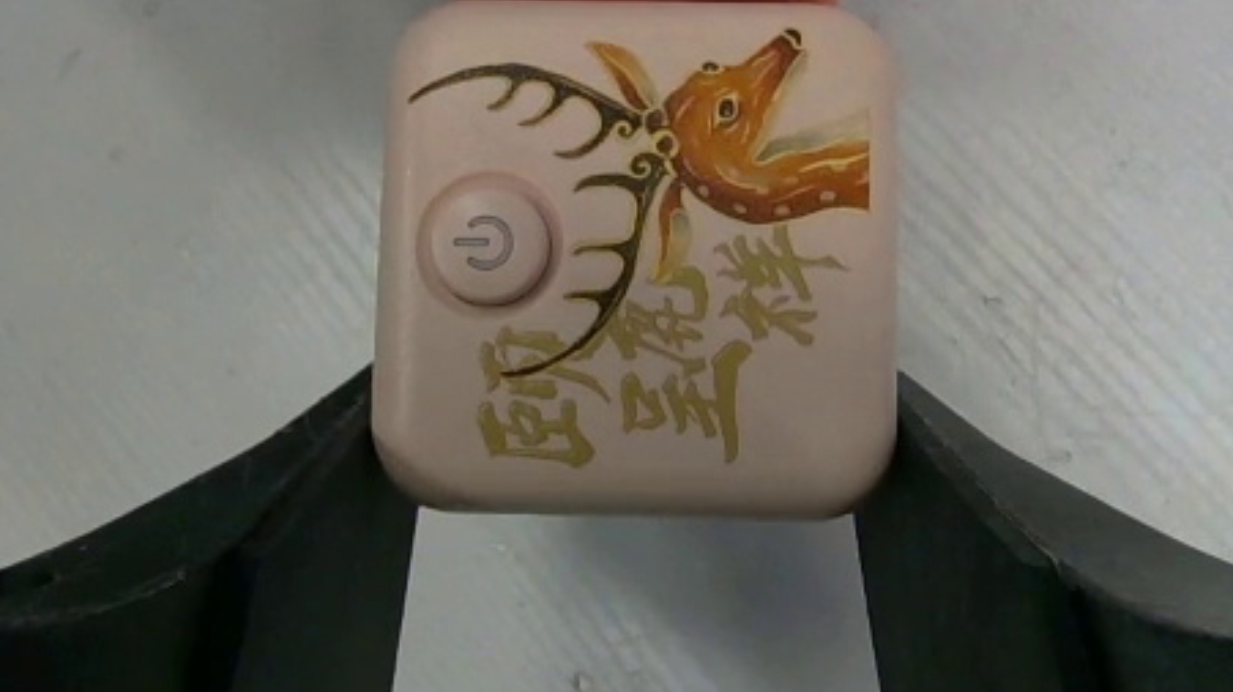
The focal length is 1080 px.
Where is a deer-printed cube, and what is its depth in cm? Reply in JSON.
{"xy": [665, 173], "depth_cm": 11.4}
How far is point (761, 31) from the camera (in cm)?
11.6
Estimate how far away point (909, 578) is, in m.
0.113
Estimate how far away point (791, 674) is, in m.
0.196
